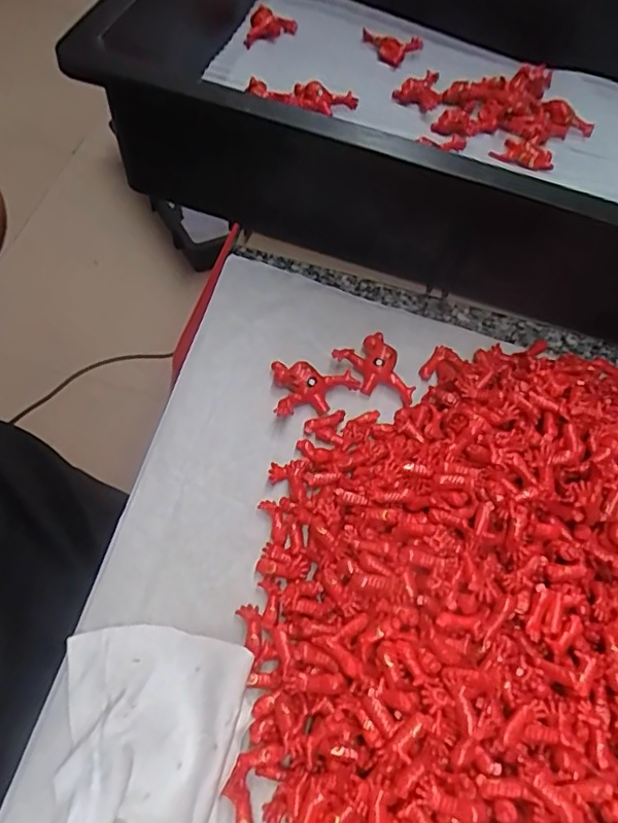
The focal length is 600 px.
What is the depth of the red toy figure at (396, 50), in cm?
48.4
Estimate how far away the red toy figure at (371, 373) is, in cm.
32.9
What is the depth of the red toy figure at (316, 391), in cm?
32.0
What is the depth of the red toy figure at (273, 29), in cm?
47.6
